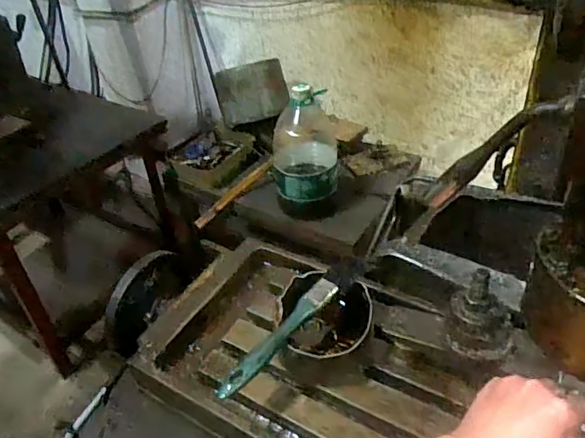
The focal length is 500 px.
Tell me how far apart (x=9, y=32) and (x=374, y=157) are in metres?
1.207

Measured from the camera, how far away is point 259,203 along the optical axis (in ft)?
5.349

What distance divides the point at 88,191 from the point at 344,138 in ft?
3.537

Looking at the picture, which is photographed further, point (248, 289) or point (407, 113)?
point (407, 113)

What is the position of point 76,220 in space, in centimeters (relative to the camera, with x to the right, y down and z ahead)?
(-87.8, 0.4, 200.2)

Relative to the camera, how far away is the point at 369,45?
1663mm

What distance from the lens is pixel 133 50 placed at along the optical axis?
6.461 ft

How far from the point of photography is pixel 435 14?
1.474 meters

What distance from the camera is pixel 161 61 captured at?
203.0 centimetres

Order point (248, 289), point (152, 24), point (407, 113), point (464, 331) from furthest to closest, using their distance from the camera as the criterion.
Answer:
1. point (152, 24)
2. point (407, 113)
3. point (248, 289)
4. point (464, 331)

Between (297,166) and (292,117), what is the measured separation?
6.87 inches

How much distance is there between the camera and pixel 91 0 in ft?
6.205

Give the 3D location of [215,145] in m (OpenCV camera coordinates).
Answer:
(-0.263, -0.252, 1.687)

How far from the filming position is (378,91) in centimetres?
174.1

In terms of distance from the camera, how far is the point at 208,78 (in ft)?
6.943

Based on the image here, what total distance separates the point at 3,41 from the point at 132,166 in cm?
92.5

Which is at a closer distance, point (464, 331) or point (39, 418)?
point (464, 331)

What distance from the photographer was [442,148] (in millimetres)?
1743

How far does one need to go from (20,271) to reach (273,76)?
3.238 feet

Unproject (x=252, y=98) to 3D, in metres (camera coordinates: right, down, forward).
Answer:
(-0.133, -0.406, 1.662)

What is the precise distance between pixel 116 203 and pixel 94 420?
3.764 ft

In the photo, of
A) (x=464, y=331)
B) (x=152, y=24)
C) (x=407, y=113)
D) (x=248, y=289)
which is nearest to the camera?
(x=464, y=331)

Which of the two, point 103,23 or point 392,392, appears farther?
point 103,23
